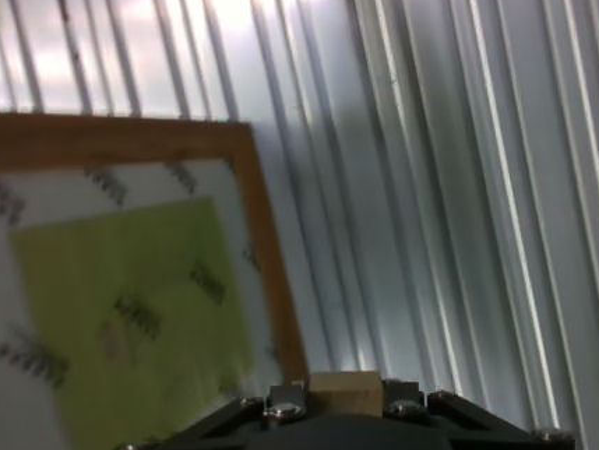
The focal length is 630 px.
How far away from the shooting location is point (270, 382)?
523mm

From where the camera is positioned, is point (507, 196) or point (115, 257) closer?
point (115, 257)

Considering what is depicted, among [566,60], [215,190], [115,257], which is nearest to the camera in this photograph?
[115,257]

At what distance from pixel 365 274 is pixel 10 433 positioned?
1.080ft

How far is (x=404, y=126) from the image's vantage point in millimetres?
545

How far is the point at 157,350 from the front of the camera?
0.39 metres

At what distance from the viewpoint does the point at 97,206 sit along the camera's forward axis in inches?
14.57

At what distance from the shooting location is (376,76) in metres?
0.54

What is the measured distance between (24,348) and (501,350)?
399mm

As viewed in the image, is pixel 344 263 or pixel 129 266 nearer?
pixel 129 266

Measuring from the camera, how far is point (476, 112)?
21.23 inches

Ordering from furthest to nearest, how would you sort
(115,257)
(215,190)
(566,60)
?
(566,60) > (215,190) > (115,257)

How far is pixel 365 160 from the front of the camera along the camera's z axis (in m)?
0.55

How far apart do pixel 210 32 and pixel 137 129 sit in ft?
0.58

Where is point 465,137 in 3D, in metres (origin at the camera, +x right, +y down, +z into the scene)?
(0.145, -0.077, 0.542)

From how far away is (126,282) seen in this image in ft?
1.25

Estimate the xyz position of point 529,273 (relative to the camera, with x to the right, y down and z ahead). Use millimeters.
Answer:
(205, 43, 547)

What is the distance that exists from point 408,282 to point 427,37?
0.21 m

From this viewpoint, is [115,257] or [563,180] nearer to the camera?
[115,257]

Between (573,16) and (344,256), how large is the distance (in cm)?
28.7

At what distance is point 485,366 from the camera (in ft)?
1.82

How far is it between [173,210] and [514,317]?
0.31 meters

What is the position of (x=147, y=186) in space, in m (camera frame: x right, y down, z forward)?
(-0.098, -0.025, 0.418)
